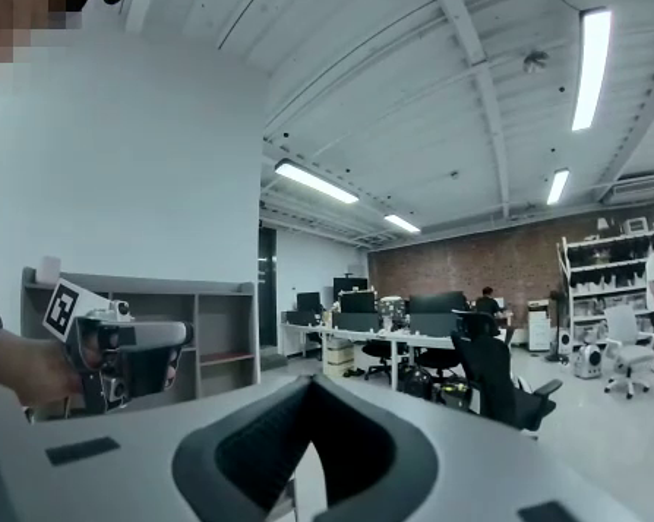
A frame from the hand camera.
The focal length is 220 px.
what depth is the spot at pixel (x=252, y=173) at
It's about 1.20m away.
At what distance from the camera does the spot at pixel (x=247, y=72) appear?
Looks like 1.25m.
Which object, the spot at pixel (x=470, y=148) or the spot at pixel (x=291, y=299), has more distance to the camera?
The spot at pixel (x=291, y=299) is further away.
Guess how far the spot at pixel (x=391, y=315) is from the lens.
Roughly 2.82m.
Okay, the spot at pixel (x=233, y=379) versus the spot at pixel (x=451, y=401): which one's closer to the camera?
The spot at pixel (x=233, y=379).
